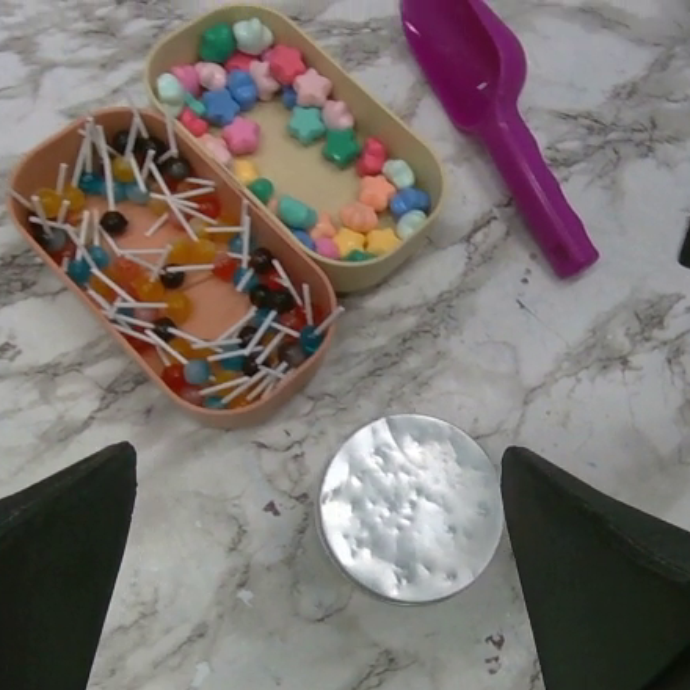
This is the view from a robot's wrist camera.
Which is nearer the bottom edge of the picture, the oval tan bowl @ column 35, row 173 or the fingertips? The fingertips.
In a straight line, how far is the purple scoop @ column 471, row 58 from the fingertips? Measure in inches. 13.3 inches.
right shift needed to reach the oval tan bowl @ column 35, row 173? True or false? False.
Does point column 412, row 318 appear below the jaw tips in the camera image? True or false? False.
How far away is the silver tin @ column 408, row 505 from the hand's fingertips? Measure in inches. 5.1 inches.
